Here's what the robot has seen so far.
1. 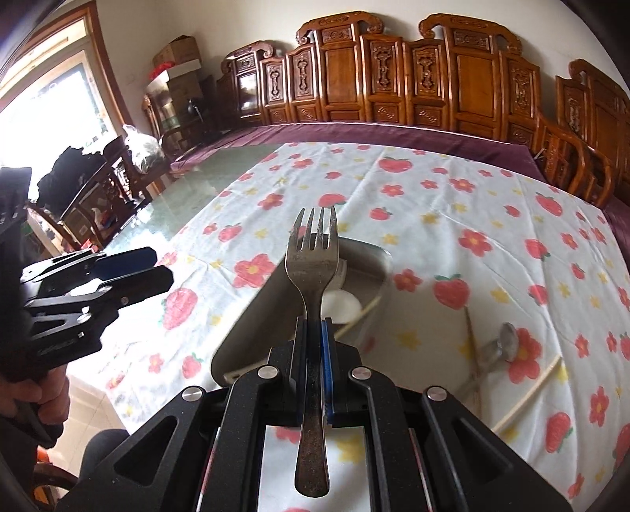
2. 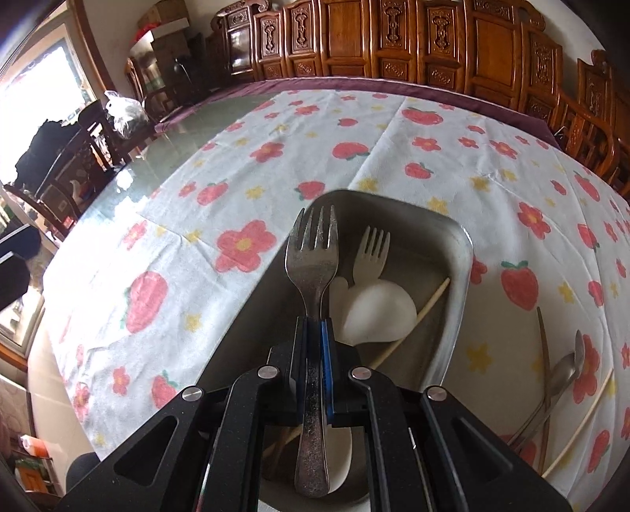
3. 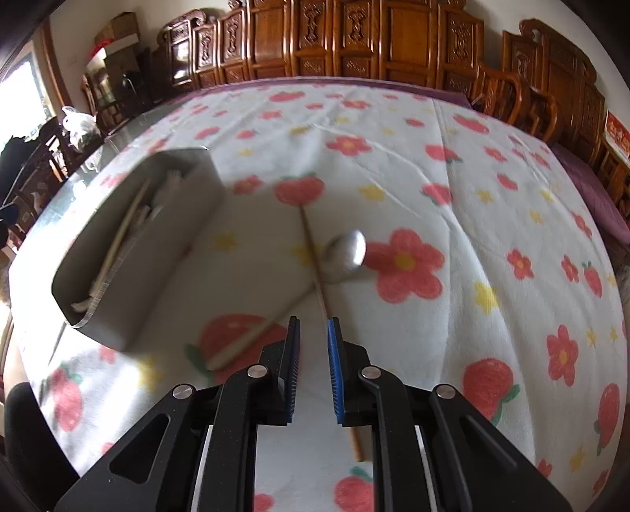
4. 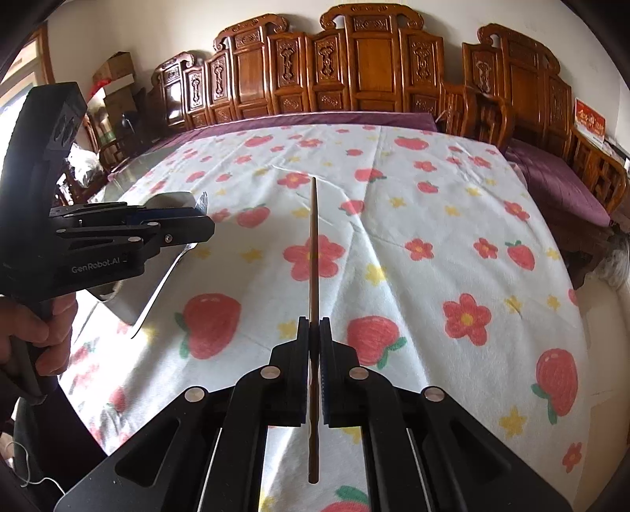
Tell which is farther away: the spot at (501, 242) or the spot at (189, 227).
The spot at (501, 242).
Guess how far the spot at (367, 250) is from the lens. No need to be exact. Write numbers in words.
Twenty-seven centimetres.
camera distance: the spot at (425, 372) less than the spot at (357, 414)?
No.
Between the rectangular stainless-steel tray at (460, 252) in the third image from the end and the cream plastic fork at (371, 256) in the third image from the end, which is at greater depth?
The cream plastic fork.
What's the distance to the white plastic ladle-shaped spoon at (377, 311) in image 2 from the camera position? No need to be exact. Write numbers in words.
Fifteen centimetres.
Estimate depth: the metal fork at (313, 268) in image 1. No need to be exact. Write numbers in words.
Twelve centimetres.
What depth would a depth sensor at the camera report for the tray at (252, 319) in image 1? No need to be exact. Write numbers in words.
Twenty-five centimetres.
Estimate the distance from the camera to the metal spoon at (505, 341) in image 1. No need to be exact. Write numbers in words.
Nineteen centimetres.
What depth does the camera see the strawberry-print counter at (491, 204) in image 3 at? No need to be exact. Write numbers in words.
Twenty-one centimetres.
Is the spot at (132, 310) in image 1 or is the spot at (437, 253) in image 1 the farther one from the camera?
The spot at (132, 310) in image 1.
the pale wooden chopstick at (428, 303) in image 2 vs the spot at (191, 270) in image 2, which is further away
The spot at (191, 270) in image 2.
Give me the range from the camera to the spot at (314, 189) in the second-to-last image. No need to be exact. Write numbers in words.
Twenty-three centimetres.
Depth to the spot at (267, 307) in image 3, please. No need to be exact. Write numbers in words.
Seventeen centimetres.
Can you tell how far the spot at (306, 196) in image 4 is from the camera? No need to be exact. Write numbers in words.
Thirty-five centimetres.
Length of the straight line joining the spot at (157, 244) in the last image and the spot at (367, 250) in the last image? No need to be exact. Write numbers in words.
Twenty-one centimetres.
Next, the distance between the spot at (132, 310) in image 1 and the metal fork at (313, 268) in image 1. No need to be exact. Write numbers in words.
Forty-two centimetres.
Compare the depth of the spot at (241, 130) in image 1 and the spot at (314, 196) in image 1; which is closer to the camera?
The spot at (314, 196) in image 1.
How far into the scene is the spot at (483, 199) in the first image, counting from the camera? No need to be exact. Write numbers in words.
Thirty-seven centimetres.
